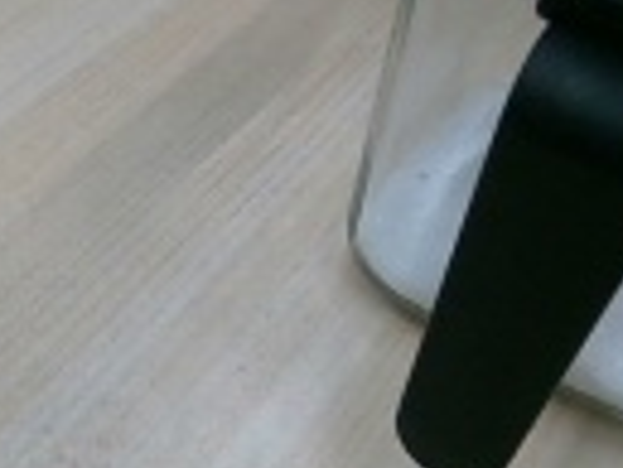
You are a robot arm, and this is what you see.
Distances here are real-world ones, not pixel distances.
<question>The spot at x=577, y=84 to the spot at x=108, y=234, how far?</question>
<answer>It's about 0.097 metres.</answer>
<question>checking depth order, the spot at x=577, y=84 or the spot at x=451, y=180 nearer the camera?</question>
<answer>Going with the spot at x=577, y=84.</answer>
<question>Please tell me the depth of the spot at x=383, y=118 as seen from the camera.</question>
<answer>0.157 metres or so.</answer>
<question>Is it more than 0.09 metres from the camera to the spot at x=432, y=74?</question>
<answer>yes</answer>
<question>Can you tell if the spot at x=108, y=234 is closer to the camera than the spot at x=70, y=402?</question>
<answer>no</answer>
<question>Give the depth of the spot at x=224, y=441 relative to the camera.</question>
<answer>The spot at x=224, y=441 sits about 0.154 metres away.</answer>
